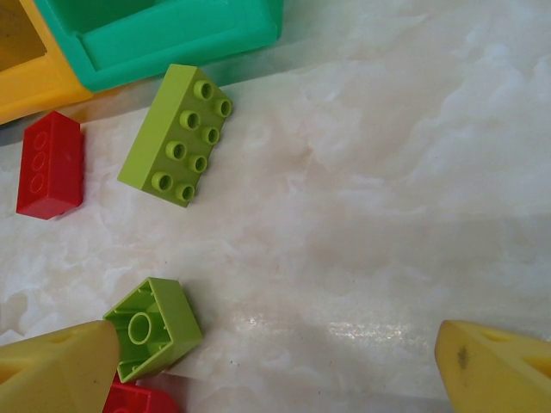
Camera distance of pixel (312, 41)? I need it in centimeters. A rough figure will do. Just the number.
17
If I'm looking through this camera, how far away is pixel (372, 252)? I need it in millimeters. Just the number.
132
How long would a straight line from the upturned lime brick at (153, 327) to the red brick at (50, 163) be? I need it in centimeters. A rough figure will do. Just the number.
13
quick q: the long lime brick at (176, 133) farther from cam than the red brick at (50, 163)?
no
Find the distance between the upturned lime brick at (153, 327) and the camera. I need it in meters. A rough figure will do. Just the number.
0.14
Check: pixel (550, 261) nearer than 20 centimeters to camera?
yes
